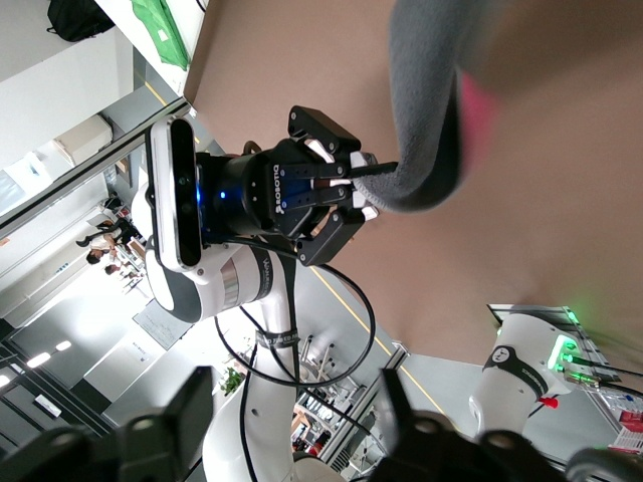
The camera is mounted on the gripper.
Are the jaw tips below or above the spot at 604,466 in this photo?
Above
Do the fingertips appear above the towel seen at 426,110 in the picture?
No
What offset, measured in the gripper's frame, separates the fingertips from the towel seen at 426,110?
Right by 7.6 centimetres, up by 13.3 centimetres, forward by 9.6 centimetres
